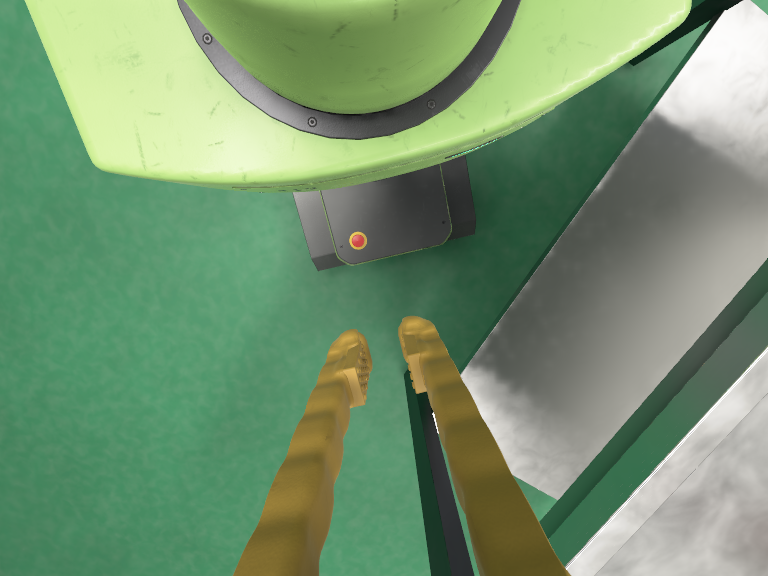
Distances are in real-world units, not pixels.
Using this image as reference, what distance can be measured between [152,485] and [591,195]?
6.057 ft

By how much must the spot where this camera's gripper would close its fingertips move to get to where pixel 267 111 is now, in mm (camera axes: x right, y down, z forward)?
(-71, -138, 27)

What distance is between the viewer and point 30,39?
980 mm

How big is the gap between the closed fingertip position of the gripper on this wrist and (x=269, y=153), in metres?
0.141

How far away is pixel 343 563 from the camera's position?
4.600 feet

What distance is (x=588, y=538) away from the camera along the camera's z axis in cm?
29.4

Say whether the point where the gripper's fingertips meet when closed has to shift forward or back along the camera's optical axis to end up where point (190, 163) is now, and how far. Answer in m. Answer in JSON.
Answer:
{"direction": "forward", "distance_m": 0.035}

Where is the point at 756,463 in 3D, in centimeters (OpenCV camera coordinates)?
(32.2, 15.1, 28.2)

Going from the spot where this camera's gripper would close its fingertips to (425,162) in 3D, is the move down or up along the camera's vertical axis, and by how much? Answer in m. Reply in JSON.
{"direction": "up", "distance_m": 0.124}

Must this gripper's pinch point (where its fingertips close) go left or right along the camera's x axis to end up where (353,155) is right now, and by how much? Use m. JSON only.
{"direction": "left", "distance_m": 0.020}

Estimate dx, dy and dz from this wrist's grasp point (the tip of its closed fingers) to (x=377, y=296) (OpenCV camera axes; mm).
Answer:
(-24, -1, 983)

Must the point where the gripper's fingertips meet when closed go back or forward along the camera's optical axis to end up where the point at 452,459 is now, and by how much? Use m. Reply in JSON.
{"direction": "back", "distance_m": 0.093}

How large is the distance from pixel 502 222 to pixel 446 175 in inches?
11.82

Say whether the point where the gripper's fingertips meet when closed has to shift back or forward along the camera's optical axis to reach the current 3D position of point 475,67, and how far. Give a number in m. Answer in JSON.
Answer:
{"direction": "forward", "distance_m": 0.023}

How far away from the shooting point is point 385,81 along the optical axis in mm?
155

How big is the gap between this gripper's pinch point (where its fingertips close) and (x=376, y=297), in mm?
984

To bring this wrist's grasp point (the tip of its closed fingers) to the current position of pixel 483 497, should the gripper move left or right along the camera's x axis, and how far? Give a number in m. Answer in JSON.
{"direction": "right", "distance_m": 0.019}

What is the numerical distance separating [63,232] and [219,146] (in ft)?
4.367

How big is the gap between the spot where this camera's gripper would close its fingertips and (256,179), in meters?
0.136

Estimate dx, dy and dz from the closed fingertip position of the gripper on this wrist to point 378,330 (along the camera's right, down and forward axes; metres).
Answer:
(-0.021, 0.123, 1.010)
